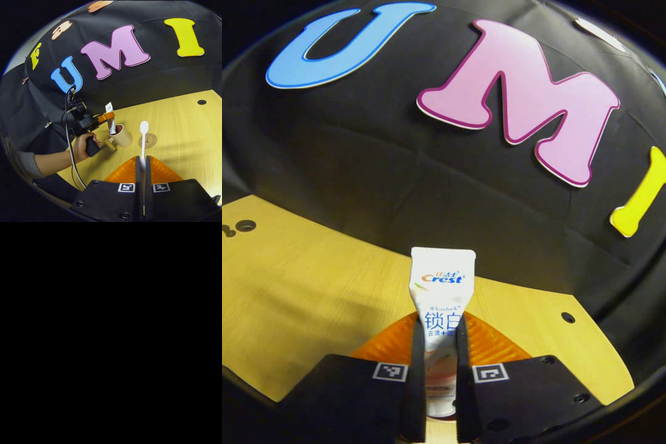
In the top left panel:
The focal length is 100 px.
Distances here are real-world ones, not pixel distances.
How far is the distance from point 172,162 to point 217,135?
0.20 metres

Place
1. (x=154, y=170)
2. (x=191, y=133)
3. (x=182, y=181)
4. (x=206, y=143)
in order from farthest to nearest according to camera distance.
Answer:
(x=191, y=133) > (x=206, y=143) > (x=154, y=170) > (x=182, y=181)

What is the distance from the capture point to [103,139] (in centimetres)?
60.4

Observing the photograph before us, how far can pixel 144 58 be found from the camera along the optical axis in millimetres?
451

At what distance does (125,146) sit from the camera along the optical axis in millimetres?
425

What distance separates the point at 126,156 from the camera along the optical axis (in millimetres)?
378

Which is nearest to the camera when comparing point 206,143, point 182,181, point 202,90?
point 182,181

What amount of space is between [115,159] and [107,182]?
37.5 cm

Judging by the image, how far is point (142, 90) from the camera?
24.09 inches

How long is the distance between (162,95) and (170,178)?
0.63 meters

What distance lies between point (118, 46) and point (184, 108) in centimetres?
52.9

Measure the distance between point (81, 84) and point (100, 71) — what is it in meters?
0.20

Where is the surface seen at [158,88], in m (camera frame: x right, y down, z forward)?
(0.289, -0.165, 0.561)

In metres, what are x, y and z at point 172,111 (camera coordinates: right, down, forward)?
(0.320, 0.003, 0.449)

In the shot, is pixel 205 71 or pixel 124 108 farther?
pixel 124 108

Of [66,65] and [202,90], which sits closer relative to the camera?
[202,90]

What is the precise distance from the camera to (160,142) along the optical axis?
0.34 m

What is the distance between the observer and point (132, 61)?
49.0cm

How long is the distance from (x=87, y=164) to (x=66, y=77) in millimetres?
699

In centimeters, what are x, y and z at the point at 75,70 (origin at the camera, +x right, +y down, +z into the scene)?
(-27.5, -32.0, 63.4)

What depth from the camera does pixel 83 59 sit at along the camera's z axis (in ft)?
1.84

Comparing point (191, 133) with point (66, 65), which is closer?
point (191, 133)

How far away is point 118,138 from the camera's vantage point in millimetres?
410
